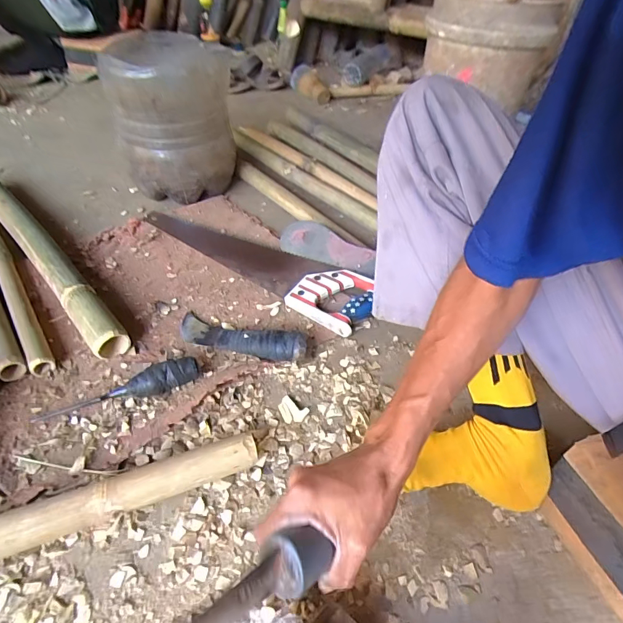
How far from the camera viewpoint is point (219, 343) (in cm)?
59.3

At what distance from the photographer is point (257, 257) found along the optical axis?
0.744m

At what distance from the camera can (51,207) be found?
33.26 inches

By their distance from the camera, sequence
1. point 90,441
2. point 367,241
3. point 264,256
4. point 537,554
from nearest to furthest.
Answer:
point 537,554 < point 90,441 < point 264,256 < point 367,241

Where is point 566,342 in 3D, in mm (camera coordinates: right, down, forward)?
(250, 30, 400)

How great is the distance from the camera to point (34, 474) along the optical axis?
45.0 centimetres

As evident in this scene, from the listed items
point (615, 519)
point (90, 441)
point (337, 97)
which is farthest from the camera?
point (337, 97)

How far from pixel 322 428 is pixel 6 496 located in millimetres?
350

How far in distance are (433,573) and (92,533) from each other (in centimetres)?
35.1

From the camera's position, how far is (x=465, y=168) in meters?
0.392

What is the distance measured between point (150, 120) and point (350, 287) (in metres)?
0.493

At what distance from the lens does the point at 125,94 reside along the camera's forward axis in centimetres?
74.7

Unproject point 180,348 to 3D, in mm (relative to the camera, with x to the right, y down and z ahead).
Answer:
(-190, 53, 595)

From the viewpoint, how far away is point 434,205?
403 mm

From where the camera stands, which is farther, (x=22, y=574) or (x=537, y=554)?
(x=537, y=554)

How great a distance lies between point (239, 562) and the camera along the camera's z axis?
1.353 feet

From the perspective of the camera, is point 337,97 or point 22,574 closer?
point 22,574

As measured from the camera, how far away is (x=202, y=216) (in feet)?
2.791

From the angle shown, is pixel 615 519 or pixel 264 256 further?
pixel 264 256

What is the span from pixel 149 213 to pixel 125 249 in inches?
5.08

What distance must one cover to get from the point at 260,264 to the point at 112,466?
0.393 metres

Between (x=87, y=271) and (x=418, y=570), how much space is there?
2.142 feet

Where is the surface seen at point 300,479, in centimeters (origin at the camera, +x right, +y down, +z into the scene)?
(-0.9, 12.8, 31.1)
